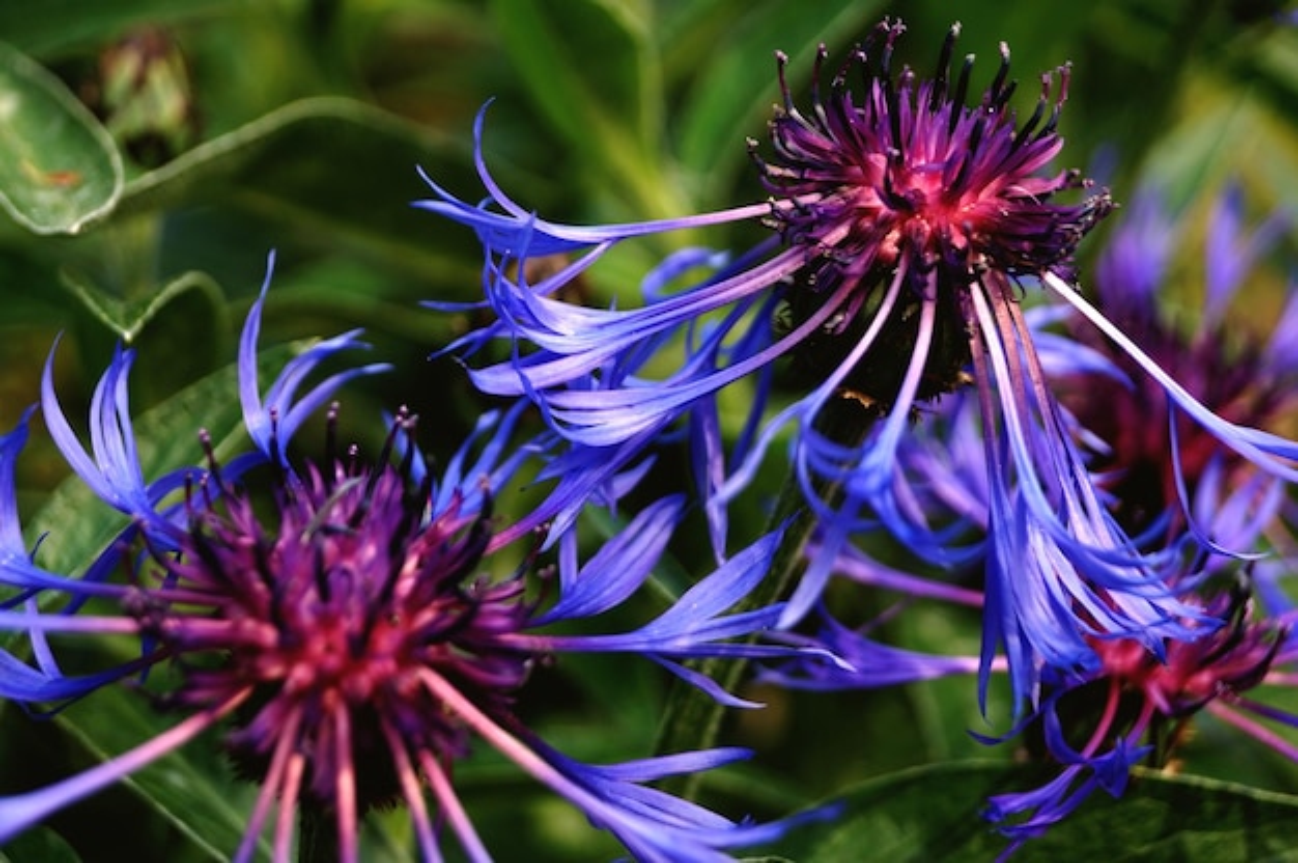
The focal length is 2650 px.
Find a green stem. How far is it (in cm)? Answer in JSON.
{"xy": [776, 586], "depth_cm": 17.8}
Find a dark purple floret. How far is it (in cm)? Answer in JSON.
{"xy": [339, 625], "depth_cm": 15.9}
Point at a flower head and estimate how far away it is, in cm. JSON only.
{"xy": [913, 206], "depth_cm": 17.4}
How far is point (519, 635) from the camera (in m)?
0.165
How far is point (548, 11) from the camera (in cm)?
23.9
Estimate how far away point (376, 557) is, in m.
0.163
